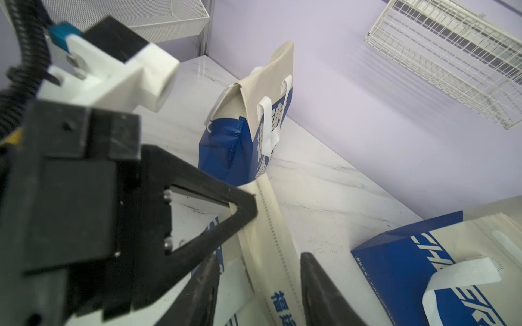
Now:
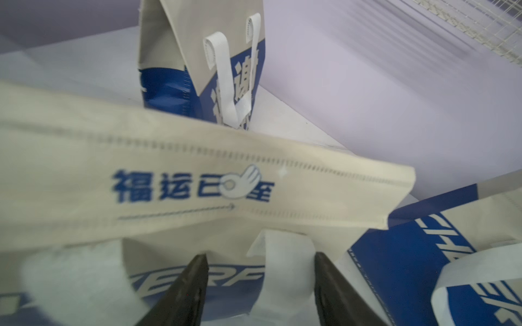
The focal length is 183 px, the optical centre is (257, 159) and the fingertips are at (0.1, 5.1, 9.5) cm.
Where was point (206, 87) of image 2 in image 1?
[256, 133]
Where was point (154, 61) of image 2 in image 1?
[221, 114]
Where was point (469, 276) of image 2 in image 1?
[449, 281]
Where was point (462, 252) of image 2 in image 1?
[445, 264]
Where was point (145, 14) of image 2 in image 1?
[228, 94]
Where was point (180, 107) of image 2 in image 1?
[232, 142]
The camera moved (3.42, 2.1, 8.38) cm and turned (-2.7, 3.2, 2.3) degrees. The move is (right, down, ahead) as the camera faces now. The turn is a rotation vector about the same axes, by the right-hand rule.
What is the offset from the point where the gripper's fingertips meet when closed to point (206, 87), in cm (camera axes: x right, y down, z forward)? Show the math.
Same point in image 1: (256, 133)
Lens distortion: small
With the camera's turn undone = (256, 133) rotated by (2.7, -3.2, -2.3) degrees = (244, 124)
Shift in x = 244 − 206 = 38 px
Pixels from centre = 244 − 257 = -13 px
Depth = (focal length × move right − pixels from centre × move ahead) / shift = (183 × 3.42 − (-13) × 8.38) / 38 = (625.86 − (-108.94)) / 38 = 734.8 / 38 = 19.3 cm
Right of the camera ≈ -5.4 cm
Down from the camera ≈ -7.1 cm
From the fingertips = (right, down, depth) − fingertips = (-5.4, -7.1, 19.3) − (0.1, 5.1, 9.5) = (-5.5, -12.2, 9.8) cm
Is that point where the fingertips would close? no
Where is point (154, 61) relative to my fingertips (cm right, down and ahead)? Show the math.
Same point in image 1: (221, 114)
Lens distortion: small
With the camera's turn undone = (221, 114) rotated by (2.7, -3.2, -2.3) degrees = (208, 106)
Shift in x = 208 − 154 = 54 px
Pixels from centre = 208 − 257 = -49 px
Depth = (focal length × move right − pixels from centre × move ahead) / shift = (183 × 3.42 − (-49) × 8.38) / 54 = (625.86 − (-410.62)) / 54 = 1036.48 / 54 = 19.2 cm
Right of the camera ≈ -10.8 cm
Down from the camera ≈ -9.6 cm
From the fingertips = (right, down, depth) − fingertips = (-10.8, -9.6, 19.2) − (0.1, 5.1, 9.5) = (-10.9, -14.7, 9.7) cm
Is that point where the fingertips would close? no
